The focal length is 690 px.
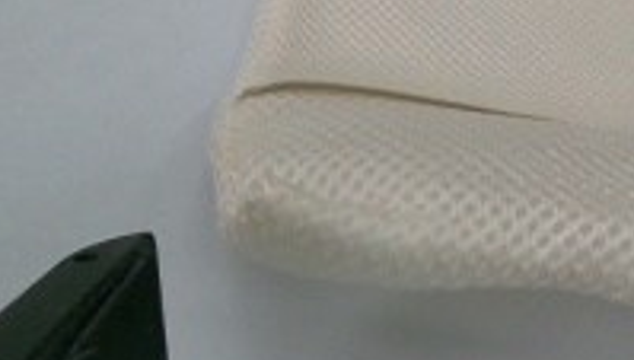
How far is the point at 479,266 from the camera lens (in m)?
0.15

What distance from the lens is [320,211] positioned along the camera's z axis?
0.515 feet

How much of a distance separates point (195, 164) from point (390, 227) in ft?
0.22

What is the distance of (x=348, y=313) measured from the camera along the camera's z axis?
0.17 meters

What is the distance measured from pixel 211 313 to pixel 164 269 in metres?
0.02

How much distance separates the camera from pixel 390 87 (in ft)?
0.73

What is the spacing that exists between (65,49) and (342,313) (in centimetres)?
12.1

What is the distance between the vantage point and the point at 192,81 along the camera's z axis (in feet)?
0.72

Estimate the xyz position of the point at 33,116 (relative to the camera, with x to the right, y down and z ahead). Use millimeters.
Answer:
(-80, -18, 203)

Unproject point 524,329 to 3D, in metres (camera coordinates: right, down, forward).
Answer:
(0.053, 0.038, 0.172)

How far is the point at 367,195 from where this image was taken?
157mm

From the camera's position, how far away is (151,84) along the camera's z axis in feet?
0.71

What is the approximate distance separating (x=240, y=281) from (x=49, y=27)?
11.0cm

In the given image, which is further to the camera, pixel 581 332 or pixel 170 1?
pixel 170 1

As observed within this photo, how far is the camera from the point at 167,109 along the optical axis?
210 millimetres

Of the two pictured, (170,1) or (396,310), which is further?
(170,1)

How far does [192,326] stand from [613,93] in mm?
158

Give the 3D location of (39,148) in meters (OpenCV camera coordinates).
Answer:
(-0.076, -0.008, 0.196)

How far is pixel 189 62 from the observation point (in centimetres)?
22.4

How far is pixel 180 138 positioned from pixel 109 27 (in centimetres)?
5.2
